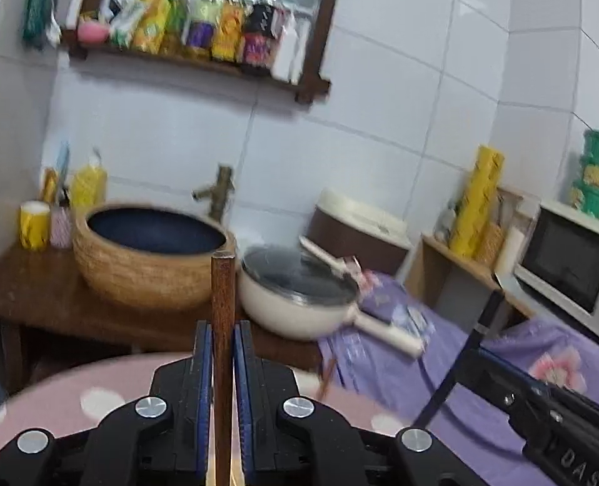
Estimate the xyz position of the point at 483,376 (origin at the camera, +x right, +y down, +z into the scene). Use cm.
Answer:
(9.2, 6.4, 16.4)

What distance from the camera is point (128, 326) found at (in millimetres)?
690

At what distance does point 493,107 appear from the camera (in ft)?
4.162

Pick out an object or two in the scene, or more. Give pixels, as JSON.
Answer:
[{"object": "pink dotted table", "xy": [95, 411]}, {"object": "microwave", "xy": [588, 267]}, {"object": "brown wooden chopstick", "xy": [221, 392]}]

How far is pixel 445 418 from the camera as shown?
2.509 feet

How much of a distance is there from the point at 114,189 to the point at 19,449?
1097mm

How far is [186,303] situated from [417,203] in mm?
885

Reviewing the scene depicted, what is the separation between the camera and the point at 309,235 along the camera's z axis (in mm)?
1091

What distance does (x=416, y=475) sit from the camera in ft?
0.184

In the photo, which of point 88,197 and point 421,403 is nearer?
point 421,403

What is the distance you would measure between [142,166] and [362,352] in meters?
0.771

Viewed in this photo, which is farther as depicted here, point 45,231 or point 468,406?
point 45,231

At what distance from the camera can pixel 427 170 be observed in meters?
1.274

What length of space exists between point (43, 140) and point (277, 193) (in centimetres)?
72.0

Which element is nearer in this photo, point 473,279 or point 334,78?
point 334,78

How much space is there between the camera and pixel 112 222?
881mm

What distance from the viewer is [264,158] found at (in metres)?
1.109

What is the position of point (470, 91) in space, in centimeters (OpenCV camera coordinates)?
(64.1, -52.6, 121.9)
